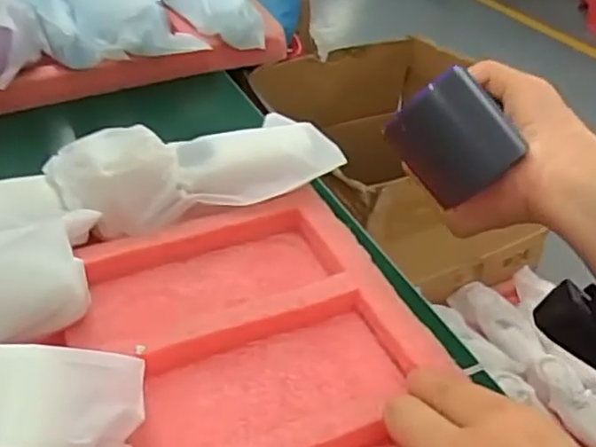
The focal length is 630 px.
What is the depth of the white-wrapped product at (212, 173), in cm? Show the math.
Endpoints: (63, 204), (323, 133)
True size ≈ 17.4 cm
Apparent size = √((323 - 63)² + (204 - 133)²) = 270 px
Distance from the camera = focal length · true size / apparent size = 630 · 17.4 / 270 = 40.6 cm
